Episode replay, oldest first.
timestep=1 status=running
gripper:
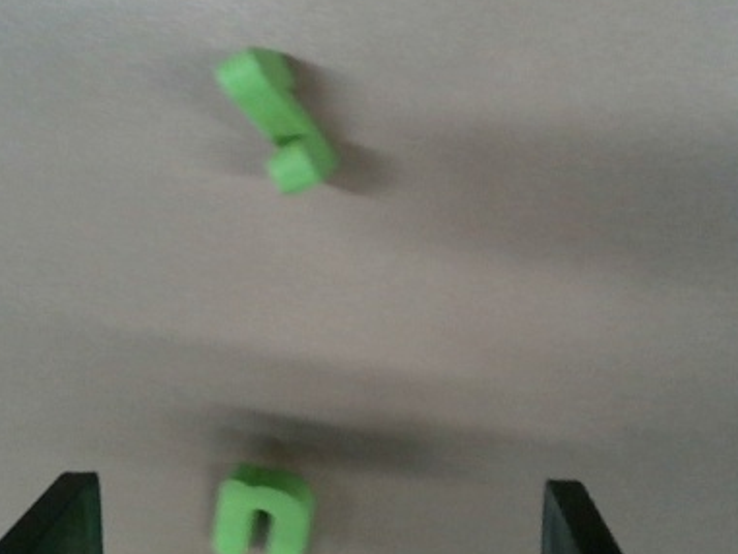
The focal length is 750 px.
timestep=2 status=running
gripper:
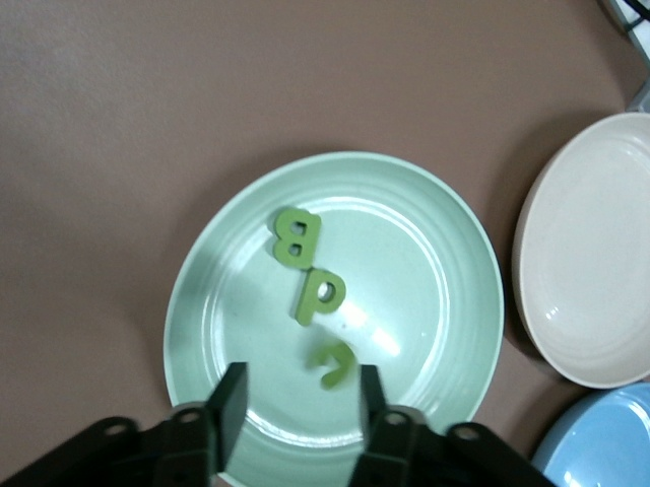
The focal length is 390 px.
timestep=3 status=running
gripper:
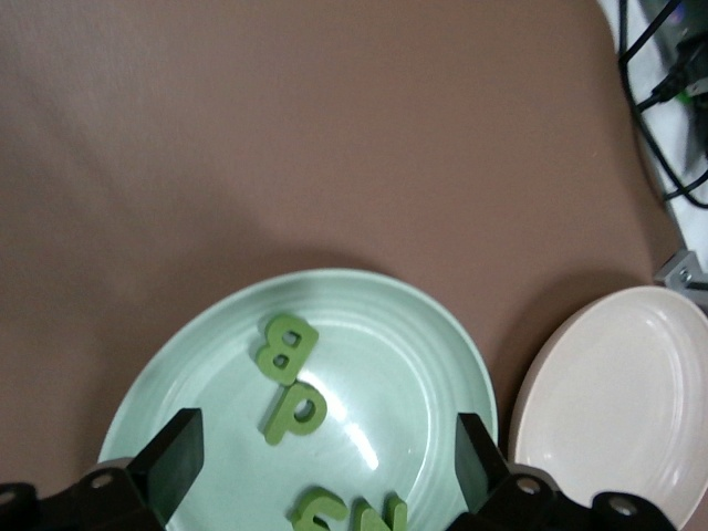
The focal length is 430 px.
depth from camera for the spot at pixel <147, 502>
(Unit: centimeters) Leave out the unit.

11.2

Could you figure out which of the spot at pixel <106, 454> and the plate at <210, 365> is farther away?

plate at <210, 365>

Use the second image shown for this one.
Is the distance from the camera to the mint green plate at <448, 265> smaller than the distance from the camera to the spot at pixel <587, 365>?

Yes

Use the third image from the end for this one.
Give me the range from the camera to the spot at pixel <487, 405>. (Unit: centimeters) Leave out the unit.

18.4

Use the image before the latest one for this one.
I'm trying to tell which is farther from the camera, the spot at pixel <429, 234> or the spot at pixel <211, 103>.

spot at pixel <429, 234>

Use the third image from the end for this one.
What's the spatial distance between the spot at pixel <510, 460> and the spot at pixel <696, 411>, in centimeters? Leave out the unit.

4.5

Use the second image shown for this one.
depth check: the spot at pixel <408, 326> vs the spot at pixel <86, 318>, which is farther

spot at pixel <408, 326>

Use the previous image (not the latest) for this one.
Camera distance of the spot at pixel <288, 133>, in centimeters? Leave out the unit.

21.9

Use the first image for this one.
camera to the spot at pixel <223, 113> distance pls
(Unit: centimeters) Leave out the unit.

17.1

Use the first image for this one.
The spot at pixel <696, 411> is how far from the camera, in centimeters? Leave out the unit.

17.9

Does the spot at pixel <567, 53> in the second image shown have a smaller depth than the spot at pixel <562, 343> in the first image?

No

